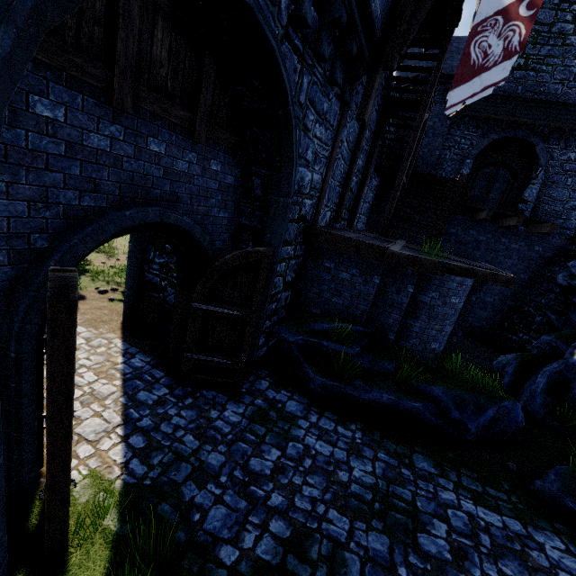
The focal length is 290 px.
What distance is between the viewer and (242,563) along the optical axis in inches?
142

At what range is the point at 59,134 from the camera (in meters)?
3.07

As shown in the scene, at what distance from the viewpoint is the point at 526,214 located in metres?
14.3

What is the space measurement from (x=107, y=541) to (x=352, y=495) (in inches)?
138

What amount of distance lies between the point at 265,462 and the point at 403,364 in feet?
14.1

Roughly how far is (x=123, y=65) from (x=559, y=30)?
761 inches

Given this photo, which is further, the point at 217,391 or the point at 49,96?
the point at 217,391

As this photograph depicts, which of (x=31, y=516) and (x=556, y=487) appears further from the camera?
(x=556, y=487)

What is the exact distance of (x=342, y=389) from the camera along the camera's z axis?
6.75m

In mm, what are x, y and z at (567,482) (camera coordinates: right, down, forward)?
(5079, 3541, 5234)

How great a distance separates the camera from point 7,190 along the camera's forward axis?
2.84 meters

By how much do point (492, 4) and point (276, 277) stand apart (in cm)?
731

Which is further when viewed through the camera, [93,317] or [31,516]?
[93,317]

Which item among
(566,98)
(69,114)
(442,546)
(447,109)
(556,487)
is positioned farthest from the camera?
(566,98)

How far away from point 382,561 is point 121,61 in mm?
6957

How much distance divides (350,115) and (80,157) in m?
7.28

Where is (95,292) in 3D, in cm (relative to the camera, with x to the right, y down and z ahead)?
(-664, 14, 995)

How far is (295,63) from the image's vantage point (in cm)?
489

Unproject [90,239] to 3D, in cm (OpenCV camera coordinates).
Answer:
(-238, -58, 347)

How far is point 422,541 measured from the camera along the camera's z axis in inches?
163

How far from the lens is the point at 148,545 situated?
145 inches

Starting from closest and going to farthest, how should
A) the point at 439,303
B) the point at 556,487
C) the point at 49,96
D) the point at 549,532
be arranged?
the point at 49,96
the point at 549,532
the point at 556,487
the point at 439,303

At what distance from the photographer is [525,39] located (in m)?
5.83
